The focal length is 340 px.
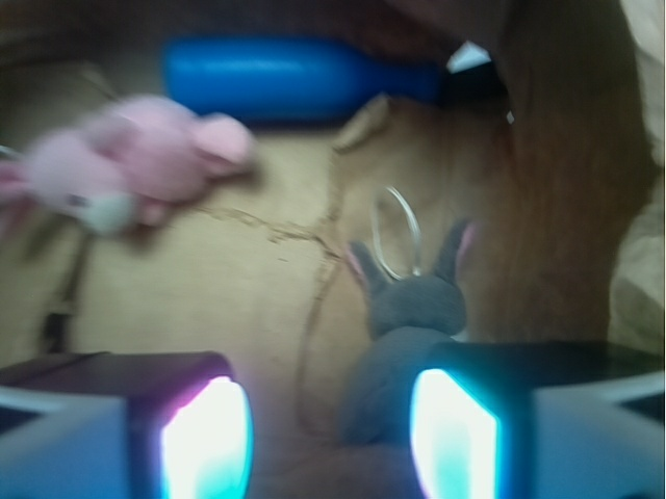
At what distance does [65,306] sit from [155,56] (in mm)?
133

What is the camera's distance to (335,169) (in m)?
0.175

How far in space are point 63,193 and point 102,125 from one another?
3.1cm

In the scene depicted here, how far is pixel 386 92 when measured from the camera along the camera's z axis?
16.4cm

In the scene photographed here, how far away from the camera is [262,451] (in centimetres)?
15.7

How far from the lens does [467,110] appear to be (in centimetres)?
17.3

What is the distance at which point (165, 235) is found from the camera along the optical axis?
0.543 ft

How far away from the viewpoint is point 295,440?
0.519 feet

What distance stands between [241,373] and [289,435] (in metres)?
0.037

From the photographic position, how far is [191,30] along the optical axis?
0.168 meters

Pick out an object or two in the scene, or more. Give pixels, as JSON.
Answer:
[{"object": "gray animal", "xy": [408, 322]}]

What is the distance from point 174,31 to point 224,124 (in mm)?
74

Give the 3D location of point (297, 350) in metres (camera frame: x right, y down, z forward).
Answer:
(-0.009, 0.046, 0.164)

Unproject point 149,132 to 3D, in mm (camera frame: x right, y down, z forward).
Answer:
(-67, -49, 134)

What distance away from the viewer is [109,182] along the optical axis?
0.132 meters
